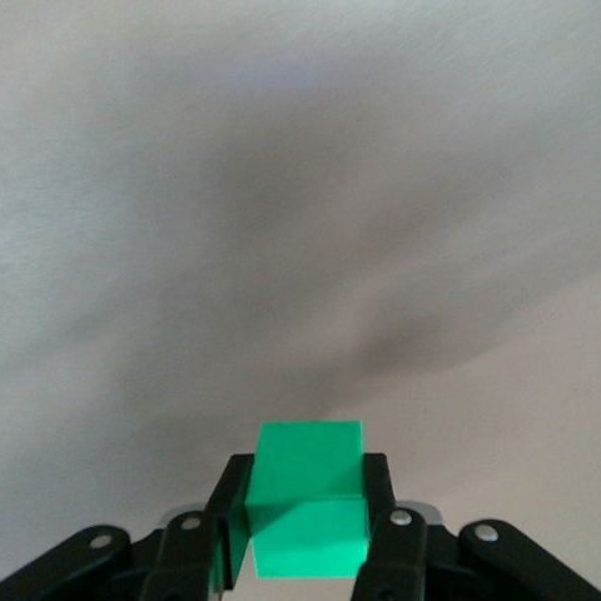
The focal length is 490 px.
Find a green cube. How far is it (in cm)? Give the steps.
Location: (307, 497)
Endpoints: (246, 500), (366, 500)
Apparent size = 366 - 246 = 120 px
True size ≈ 3.4 cm
Distance from the camera = focal length * true size / apparent size = 490 * 3.4 / 120 = 13.9 cm
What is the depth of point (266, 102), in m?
0.167
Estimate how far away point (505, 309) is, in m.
0.207
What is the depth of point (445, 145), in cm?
17.5
